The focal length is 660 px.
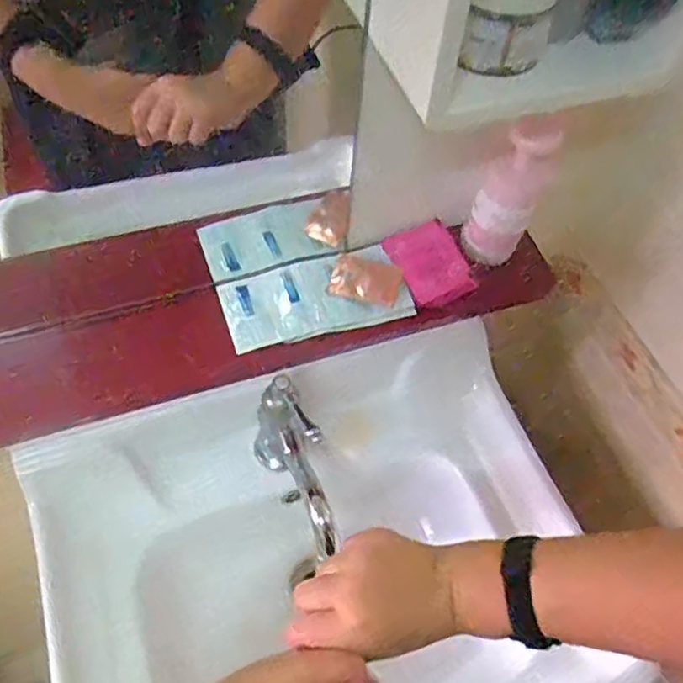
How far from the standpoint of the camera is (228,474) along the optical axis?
33.35 inches

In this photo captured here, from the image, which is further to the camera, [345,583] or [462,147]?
[462,147]

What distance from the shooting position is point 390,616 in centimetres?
49.0

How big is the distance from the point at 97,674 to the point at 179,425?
284 mm

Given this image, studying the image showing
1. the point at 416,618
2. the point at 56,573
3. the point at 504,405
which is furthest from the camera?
the point at 504,405

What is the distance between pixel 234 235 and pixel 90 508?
0.361 m

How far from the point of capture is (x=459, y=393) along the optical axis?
0.888 metres

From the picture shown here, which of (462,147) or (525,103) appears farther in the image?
(462,147)

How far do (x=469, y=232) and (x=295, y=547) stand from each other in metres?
0.459

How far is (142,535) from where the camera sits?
0.791 m

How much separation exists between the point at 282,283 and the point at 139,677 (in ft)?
1.512

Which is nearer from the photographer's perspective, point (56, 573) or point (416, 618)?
point (416, 618)

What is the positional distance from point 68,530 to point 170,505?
12.0 centimetres

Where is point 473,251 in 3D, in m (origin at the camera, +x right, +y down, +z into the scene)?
(0.133, -0.090, 0.668)

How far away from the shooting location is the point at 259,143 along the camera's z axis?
0.882 m

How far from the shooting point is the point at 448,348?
893 millimetres

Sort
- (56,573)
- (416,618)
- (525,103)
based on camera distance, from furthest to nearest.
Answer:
(56,573) → (525,103) → (416,618)

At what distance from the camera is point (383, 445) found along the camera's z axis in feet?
2.992

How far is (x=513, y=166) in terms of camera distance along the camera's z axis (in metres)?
0.585

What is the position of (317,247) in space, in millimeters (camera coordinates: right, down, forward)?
(-24, -94, 667)

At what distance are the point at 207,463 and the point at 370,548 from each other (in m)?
0.376

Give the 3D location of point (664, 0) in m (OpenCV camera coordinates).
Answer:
(0.220, -0.232, 0.451)

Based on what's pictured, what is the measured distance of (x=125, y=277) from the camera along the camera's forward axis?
2.160 feet
